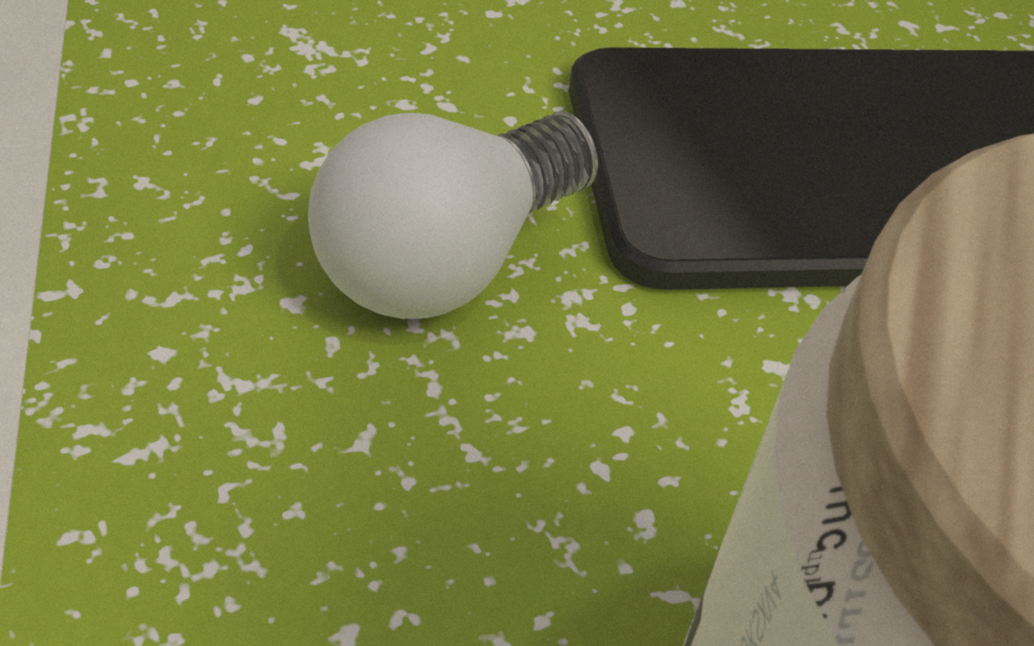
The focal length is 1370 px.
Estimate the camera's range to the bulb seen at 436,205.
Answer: 24.1cm
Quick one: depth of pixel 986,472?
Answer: 11.2cm
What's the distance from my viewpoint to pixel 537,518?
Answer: 23.9cm
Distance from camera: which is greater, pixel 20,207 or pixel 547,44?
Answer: pixel 547,44
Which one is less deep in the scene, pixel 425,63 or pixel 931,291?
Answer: pixel 931,291
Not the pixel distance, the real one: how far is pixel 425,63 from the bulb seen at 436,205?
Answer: 9.3cm
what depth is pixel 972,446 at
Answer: 11.3cm
